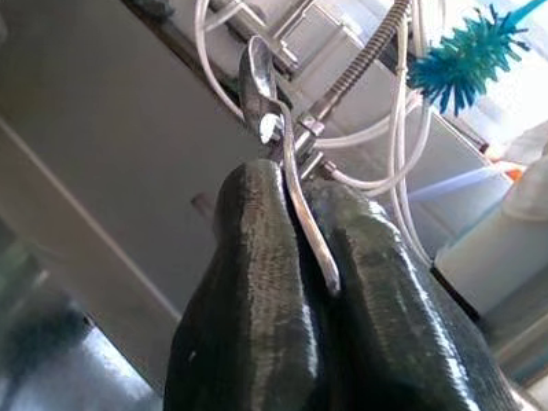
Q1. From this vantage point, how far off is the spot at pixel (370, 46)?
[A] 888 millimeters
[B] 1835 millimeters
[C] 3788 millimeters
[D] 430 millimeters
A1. D

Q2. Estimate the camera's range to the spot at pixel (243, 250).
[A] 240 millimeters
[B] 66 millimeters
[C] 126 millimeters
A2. B

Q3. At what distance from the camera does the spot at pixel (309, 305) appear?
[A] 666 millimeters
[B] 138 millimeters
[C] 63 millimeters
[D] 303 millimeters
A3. C

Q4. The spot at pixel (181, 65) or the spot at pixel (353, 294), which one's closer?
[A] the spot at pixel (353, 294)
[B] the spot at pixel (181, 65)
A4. A

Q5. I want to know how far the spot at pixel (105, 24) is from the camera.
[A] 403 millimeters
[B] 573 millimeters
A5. B

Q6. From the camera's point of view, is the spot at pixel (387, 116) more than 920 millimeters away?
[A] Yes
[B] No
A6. B

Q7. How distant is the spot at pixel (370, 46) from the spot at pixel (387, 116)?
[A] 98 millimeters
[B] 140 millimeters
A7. B

